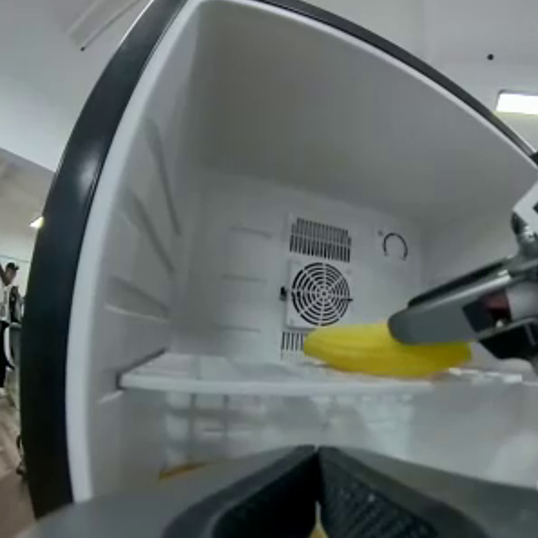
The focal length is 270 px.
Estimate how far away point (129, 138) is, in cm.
9.7
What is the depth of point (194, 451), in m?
0.29
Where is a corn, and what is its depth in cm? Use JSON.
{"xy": [381, 352], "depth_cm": 22.2}
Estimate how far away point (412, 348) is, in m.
0.21
